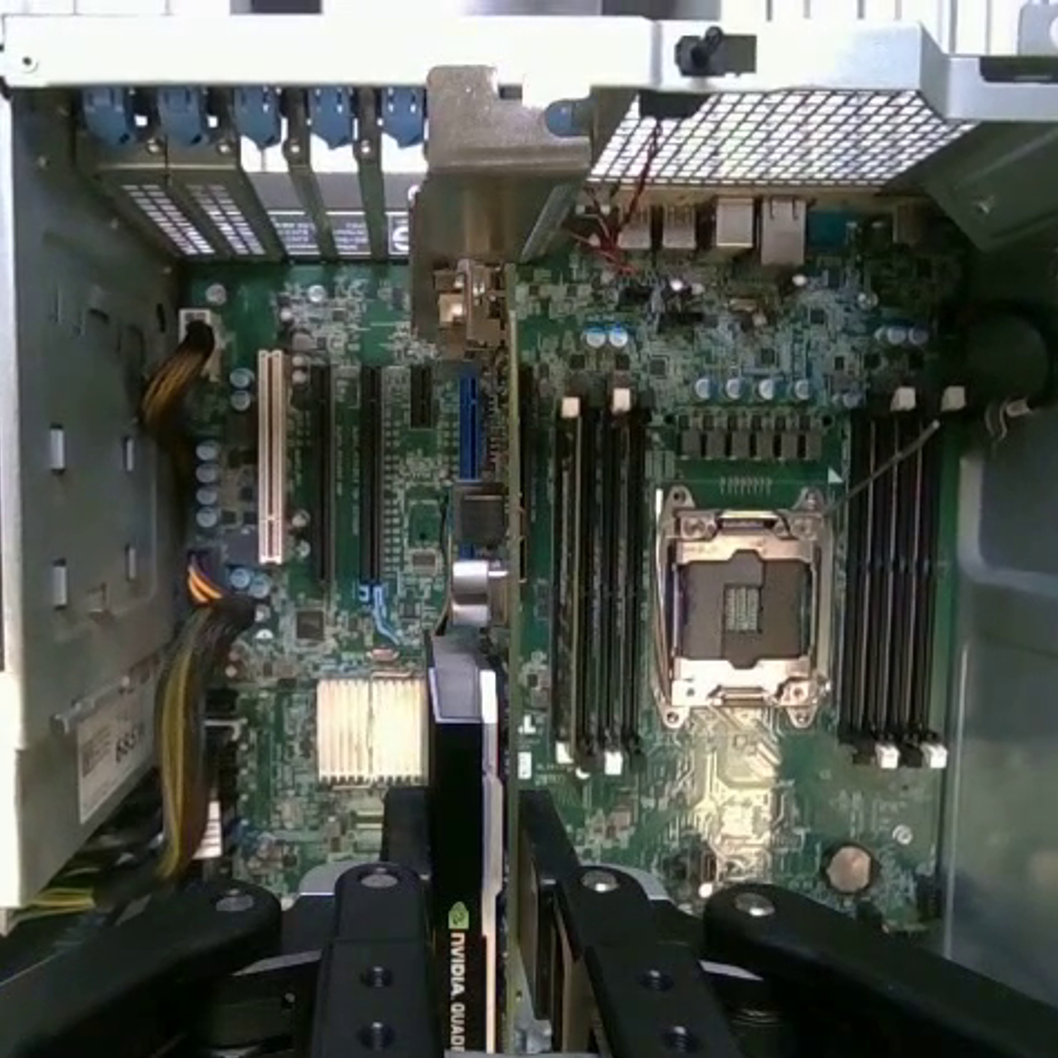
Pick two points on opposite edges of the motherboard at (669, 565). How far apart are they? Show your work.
Actual size ≈ 31.7 cm
Opposite edges: (191, 553), (952, 573)
Size in the image = √((952 - 191)² + (573 - 553)²) = 761 px
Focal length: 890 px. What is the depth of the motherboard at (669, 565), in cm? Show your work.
Distance from the camera = focal length × actual size / size in the image = 890 × 31.7 / 761 = 37.1 cm
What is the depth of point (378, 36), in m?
0.211
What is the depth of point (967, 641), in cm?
36.4
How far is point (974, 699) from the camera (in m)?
0.360
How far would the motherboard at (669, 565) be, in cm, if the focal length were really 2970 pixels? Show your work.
Distance from the camera = focal length × actual size / size in the image = 2970 × 31.7 / 761 = 123.7 cm
